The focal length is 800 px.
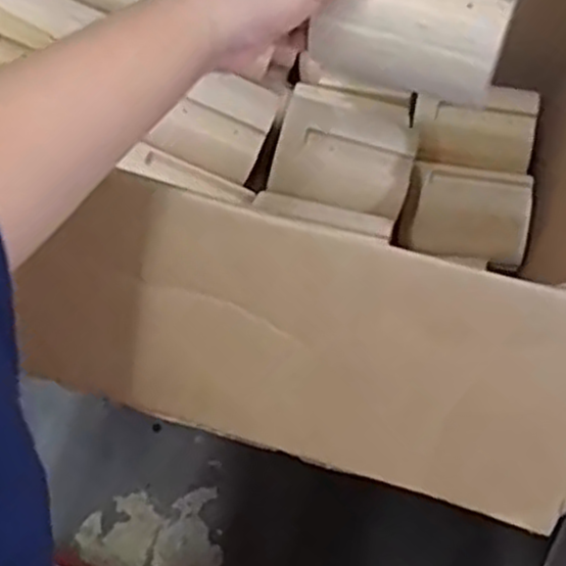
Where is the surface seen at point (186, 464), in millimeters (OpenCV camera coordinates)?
(-117, 222, 1015)

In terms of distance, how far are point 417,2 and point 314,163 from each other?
186mm

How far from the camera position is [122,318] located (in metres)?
0.43

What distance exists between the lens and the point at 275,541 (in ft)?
3.20

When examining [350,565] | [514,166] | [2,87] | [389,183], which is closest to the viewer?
[2,87]

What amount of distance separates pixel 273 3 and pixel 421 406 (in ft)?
0.70

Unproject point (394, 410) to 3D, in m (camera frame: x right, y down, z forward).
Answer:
(0.059, 0.066, 0.421)

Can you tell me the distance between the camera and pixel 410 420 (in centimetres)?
42.1

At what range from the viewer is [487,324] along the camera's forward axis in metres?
0.40

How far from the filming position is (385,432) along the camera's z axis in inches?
16.74

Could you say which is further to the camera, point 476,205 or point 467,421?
point 476,205

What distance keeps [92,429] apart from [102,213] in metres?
0.67

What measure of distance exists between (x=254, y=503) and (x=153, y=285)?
632 mm

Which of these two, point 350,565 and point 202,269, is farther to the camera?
point 350,565

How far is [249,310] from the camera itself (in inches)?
16.31

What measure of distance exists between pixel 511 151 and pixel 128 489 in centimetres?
63.3

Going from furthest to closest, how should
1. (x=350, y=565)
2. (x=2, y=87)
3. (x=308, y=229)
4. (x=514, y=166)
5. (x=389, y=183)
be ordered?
(x=350, y=565)
(x=514, y=166)
(x=389, y=183)
(x=308, y=229)
(x=2, y=87)

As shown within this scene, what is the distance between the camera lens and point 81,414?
40.63 inches

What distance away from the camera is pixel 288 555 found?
0.97m

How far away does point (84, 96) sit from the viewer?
33.3cm

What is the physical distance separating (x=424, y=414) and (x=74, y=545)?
2.309 ft

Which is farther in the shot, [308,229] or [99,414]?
[99,414]

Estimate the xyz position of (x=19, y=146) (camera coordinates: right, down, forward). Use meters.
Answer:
(-0.104, -0.054, 0.323)
